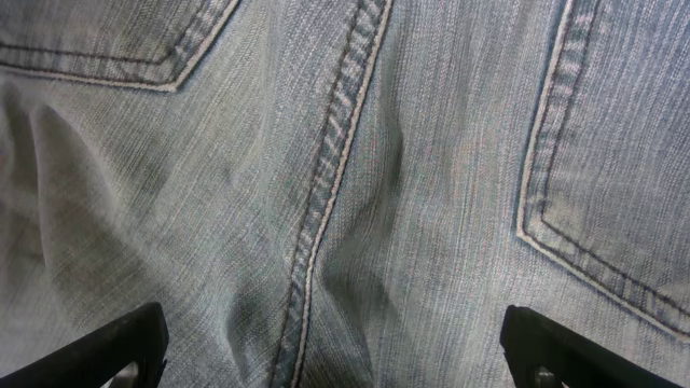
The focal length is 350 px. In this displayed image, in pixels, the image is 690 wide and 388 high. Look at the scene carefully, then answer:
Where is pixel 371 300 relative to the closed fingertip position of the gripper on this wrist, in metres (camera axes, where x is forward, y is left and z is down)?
(0.040, -0.012, 0.006)

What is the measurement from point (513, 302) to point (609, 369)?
0.069 metres

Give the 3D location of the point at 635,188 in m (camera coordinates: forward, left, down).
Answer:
(0.115, -0.098, -0.002)

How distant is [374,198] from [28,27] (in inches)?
5.96

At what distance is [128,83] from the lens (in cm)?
13.4

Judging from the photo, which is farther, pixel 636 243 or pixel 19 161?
pixel 19 161

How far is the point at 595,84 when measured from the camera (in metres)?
0.112

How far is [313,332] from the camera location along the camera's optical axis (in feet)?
0.459

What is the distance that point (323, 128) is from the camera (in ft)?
0.415

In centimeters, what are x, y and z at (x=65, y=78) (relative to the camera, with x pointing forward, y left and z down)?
(13.8, 11.0, -4.6)

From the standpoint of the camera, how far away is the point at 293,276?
0.137m

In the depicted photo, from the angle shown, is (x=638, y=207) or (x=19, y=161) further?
(x=19, y=161)

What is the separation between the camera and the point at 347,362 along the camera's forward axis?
0.459ft

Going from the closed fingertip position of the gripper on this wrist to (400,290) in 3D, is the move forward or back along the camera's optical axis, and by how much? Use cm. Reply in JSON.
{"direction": "forward", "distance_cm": 3.7}

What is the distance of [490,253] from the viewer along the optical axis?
0.411ft

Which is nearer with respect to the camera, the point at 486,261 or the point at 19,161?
the point at 486,261

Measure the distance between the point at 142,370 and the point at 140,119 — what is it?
94 millimetres

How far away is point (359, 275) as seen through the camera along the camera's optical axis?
0.438 feet

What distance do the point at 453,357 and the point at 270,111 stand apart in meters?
0.116

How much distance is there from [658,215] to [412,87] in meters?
0.092

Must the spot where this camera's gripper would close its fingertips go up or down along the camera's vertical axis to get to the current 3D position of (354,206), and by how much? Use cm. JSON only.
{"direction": "up", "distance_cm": 3.0}

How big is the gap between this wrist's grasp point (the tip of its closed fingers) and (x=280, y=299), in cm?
5.1

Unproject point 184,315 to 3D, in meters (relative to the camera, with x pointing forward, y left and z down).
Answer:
(0.147, 0.066, 0.052)

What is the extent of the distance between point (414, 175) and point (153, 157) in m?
0.102

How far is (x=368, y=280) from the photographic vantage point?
133mm
